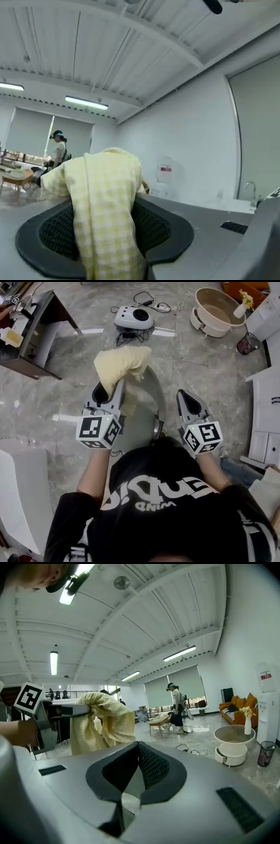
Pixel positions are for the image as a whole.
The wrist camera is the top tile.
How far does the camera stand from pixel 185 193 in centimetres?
180.2

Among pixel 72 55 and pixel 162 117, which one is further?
pixel 162 117

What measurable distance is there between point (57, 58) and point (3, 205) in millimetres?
2856

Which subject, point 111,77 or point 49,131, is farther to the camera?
point 49,131

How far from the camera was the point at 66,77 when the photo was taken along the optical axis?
2.101 meters

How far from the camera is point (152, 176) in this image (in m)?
2.549

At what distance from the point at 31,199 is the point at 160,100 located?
3.635 m

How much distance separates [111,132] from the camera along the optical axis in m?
4.211

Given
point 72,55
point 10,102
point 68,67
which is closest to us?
point 72,55

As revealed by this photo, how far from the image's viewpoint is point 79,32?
3.804 feet

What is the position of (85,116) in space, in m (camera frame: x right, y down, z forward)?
(-1.886, -0.846, 3.701)

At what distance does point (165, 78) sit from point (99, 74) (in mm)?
1397

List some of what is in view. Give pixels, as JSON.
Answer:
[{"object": "garment", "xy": [103, 248]}]

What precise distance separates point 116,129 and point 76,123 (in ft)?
5.083

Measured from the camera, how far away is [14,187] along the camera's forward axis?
1471 mm

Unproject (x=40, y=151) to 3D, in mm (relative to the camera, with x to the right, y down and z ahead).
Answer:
(-3190, 392, 2816)

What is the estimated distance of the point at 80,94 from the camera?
280.4cm

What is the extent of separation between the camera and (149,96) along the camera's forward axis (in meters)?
2.914
